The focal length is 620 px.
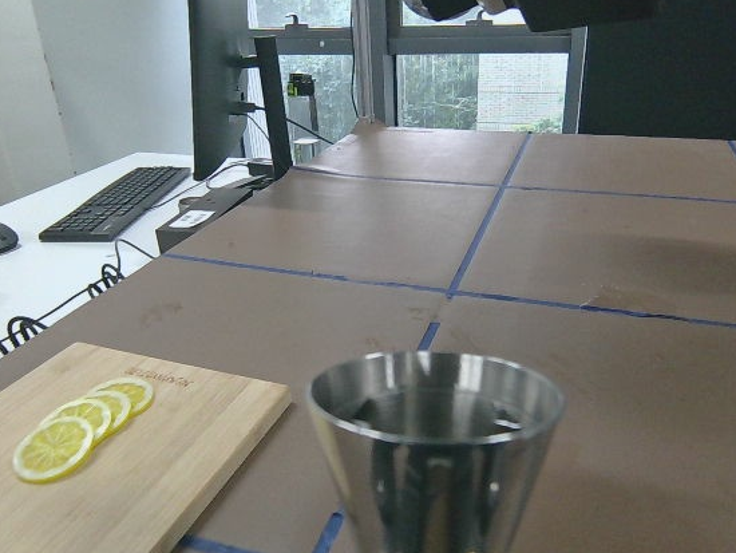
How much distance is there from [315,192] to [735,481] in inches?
30.43

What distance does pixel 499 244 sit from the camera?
83.2 centimetres

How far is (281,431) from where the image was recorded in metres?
0.51

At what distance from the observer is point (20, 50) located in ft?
7.03

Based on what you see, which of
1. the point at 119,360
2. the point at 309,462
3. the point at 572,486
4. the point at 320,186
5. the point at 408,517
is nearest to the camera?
the point at 408,517

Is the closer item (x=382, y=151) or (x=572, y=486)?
(x=572, y=486)

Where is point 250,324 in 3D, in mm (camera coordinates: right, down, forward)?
(-125, 52, 668)

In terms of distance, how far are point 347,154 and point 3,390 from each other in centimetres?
85.8

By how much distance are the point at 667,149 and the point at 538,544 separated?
1.04 meters

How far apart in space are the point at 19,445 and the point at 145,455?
0.317 ft

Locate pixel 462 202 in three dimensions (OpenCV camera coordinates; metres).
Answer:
(0.151, -0.118, 0.992)

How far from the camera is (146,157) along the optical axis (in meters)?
1.70

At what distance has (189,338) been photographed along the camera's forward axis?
64.7 centimetres

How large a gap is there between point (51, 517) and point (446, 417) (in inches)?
14.88

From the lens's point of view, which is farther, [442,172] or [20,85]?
[20,85]

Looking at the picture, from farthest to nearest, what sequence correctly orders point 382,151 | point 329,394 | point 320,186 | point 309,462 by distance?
point 382,151
point 320,186
point 309,462
point 329,394

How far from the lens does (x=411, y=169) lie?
116.5cm

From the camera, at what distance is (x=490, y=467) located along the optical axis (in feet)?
0.33

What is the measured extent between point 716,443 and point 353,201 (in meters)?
0.66

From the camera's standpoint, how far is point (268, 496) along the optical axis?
0.45 metres

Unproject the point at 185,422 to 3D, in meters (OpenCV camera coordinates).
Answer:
(-0.145, 0.116, 0.496)

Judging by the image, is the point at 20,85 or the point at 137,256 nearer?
the point at 137,256

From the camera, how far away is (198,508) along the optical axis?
428 mm
